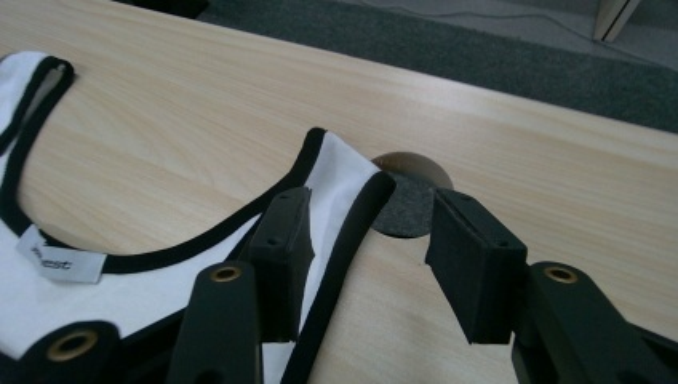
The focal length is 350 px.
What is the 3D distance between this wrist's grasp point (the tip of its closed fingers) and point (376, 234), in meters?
0.06

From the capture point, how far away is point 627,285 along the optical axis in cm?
14.5

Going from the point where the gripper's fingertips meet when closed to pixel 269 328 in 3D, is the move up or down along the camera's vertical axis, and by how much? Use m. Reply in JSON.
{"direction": "down", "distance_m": 0.024}

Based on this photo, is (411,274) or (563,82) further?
(563,82)

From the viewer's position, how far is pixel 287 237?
0.249 feet

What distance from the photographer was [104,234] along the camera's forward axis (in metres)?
0.18

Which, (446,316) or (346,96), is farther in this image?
(346,96)

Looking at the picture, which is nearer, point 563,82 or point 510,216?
point 510,216

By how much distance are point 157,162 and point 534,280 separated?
196mm

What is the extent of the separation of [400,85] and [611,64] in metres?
1.35

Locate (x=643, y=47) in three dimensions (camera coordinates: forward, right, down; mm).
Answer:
(1190, 1051, -499)

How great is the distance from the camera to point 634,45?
1.20 metres

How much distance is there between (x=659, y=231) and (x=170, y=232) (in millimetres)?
231

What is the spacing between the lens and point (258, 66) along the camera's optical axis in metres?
0.23

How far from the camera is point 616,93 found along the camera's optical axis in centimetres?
111.0

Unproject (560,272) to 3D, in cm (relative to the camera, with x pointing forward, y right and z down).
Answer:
(6.9, 4.5, 1.6)

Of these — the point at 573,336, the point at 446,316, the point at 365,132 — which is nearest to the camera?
the point at 573,336

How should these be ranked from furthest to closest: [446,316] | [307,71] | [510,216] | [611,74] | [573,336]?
[611,74]
[307,71]
[510,216]
[446,316]
[573,336]

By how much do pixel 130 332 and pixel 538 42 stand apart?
4.884ft

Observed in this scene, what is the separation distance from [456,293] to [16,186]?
0.785ft

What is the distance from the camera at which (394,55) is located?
126.4 cm

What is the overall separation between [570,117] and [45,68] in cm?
32.6

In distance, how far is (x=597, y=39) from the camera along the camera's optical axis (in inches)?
48.43

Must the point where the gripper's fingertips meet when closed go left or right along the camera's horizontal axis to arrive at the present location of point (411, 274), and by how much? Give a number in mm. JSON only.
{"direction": "right", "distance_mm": 24}

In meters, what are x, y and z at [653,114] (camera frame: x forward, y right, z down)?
(1.060, 0.967, -0.238)

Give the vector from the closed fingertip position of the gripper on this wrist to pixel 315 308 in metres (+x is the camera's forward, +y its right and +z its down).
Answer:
(0.034, -0.018, 0.042)

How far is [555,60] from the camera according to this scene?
1.20m
